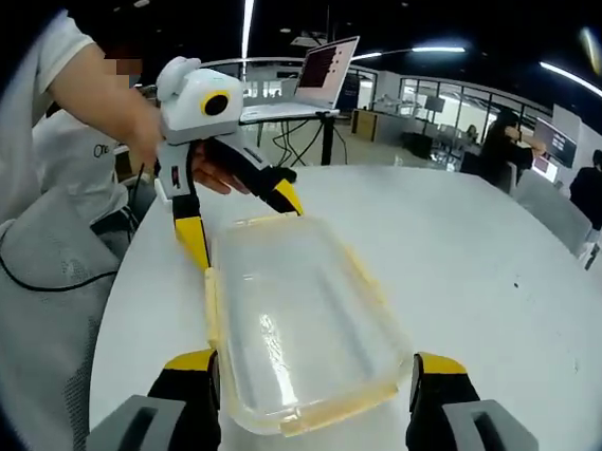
What's the distance from my viewpoint to point (x=468, y=90)?
A: 11 feet B: 6 feet
A
How far are the laptop at (x=316, y=77) and point (x=424, y=123) from each other?
A: 32 feet B: 16 feet C: 8 feet
B
How far off is the laptop at (x=316, y=77) from whoever took this picture?
A: 2 feet B: 3 feet
A
For point (x=424, y=262) and point (x=198, y=137), whose distance to the camera is larger?
A: point (x=424, y=262) B: point (x=198, y=137)
A
Which lies at the greater depth: point (x=250, y=102) or point (x=434, y=130)?
A: point (x=434, y=130) B: point (x=250, y=102)
B
Estimate the distance from the camera to point (x=424, y=123).
A: 13 feet B: 3 feet C: 6 feet D: 1 foot
A
Say the depth of point (x=494, y=232). No need to be exact.
1 foot
